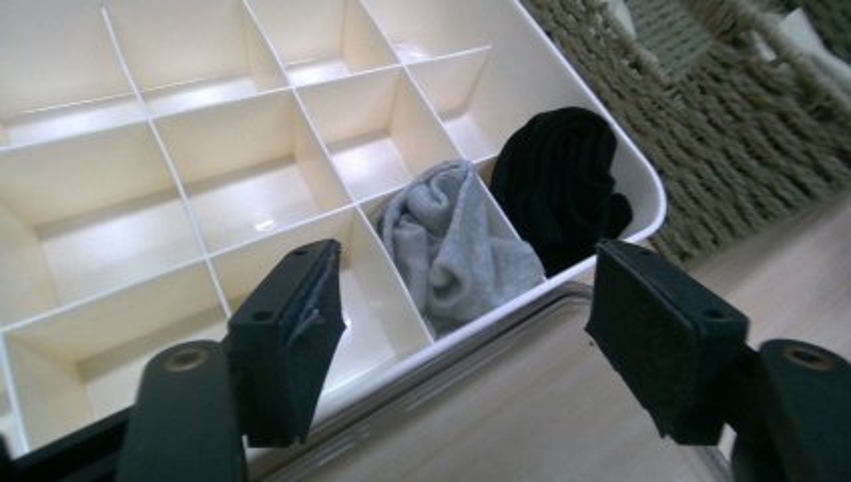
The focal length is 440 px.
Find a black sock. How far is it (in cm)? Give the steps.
Pixel: (556, 181)
Endpoints: (510, 220), (615, 150)
Apparent size = √((615 − 510)² + (220 − 150)²) = 126 px
Actual size ≈ 5.5 cm
Distance from the camera = focal length × actual size / apparent size = 440 × 5.5 / 126 = 19.2 cm
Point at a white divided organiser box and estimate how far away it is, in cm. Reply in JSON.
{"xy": [121, 189], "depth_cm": 18.9}
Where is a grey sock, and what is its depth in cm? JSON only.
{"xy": [456, 246], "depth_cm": 15.4}
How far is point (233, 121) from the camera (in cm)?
18.9
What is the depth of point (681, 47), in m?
0.382
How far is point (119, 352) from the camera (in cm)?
17.1
